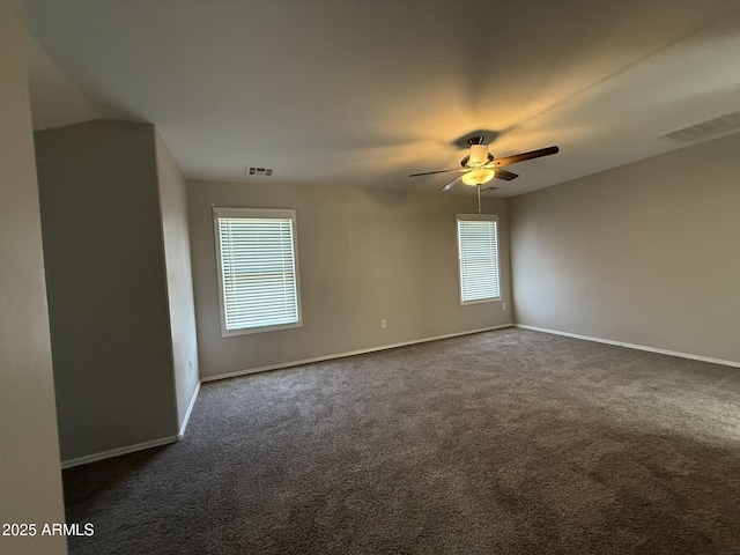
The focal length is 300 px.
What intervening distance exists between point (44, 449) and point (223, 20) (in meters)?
1.89

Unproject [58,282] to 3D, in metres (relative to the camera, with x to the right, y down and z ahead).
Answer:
(-2.25, 0.04, 2.19)

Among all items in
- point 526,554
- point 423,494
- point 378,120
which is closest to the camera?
point 526,554

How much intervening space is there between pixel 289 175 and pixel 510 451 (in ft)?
12.0

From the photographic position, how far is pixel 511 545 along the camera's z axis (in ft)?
4.66

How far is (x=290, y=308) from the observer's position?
13.9 ft

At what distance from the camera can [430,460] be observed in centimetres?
207

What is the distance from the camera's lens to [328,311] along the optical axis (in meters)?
4.45

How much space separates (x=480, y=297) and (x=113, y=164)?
5.43 meters

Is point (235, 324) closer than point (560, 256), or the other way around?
point (235, 324)

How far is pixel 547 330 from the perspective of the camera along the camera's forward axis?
17.8 ft

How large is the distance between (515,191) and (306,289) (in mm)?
4044

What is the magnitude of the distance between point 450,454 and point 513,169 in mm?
3655

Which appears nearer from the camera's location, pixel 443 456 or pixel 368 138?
pixel 443 456

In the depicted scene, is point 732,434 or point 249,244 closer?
point 732,434

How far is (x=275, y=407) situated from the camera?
2990mm

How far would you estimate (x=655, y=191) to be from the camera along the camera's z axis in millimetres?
3930

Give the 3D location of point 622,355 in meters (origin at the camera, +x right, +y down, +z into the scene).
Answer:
(3.33, 1.03, 4.00)

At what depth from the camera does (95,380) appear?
2.27m

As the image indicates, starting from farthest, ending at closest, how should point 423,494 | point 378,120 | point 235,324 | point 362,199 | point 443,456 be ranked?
point 362,199
point 235,324
point 378,120
point 443,456
point 423,494

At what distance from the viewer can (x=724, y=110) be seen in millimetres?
2740

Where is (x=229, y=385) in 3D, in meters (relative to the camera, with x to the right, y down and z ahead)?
(-1.68, 1.29, 3.63)

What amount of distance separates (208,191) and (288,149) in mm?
1452
